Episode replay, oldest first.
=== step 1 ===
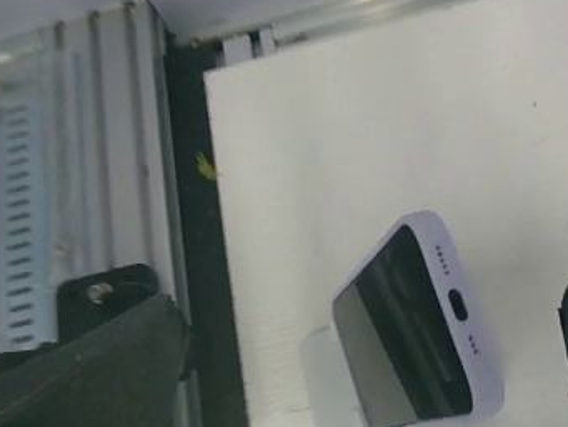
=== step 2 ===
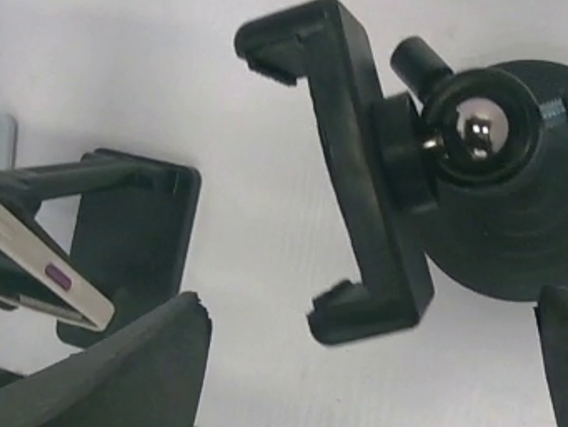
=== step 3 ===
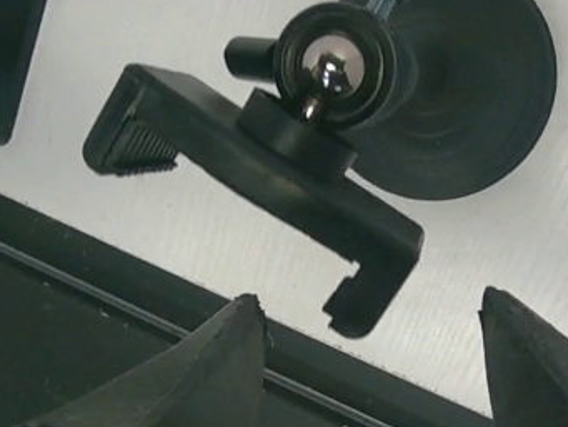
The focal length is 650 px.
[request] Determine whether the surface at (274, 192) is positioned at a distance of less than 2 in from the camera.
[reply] no
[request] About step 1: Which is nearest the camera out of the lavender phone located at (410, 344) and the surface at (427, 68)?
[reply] the lavender phone located at (410, 344)
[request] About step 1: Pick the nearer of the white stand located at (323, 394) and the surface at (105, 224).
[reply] the white stand located at (323, 394)
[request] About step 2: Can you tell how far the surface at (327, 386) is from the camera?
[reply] 13.1 in
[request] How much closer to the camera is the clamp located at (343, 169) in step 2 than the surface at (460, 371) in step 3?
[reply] 6.7 in
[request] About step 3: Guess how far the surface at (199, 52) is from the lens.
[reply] 13.4 in
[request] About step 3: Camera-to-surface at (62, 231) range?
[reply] 15.4 in
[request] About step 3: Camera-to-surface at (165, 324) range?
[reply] 14.9 in
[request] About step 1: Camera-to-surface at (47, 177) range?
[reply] 19.7 in
